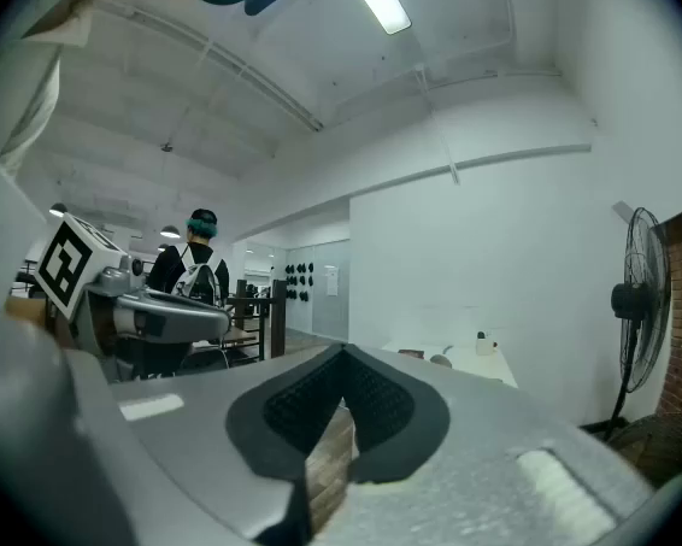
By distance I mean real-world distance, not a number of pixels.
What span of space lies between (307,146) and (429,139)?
1.675 m

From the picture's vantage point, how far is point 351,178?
5.537 feet

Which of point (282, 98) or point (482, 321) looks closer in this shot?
point (482, 321)

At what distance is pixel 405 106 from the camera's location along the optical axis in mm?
1353

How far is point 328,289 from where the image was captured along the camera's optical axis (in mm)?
4137

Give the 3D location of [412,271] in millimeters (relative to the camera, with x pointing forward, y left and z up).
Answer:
(1333, -546, 5)

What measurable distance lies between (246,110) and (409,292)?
3012mm

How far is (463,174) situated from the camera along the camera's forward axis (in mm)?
1113

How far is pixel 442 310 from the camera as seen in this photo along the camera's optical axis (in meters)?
1.179

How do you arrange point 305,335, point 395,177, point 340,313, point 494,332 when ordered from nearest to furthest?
point 494,332, point 395,177, point 340,313, point 305,335

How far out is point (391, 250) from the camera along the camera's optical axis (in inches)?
57.11

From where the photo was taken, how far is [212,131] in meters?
2.044

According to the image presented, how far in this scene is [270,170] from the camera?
2735mm

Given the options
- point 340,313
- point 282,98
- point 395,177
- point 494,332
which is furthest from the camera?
point 340,313

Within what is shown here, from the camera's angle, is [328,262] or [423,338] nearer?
[423,338]

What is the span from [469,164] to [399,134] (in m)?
0.722

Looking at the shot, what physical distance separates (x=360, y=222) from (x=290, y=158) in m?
1.738

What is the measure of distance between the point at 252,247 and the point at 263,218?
7.983ft

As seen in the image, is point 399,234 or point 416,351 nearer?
point 416,351

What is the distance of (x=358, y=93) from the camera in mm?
1524

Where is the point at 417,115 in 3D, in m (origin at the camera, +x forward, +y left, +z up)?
(1.279, -0.721, 1.473)

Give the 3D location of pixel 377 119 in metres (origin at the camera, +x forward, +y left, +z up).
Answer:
(1.537, -0.388, 1.616)

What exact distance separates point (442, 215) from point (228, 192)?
486.9cm
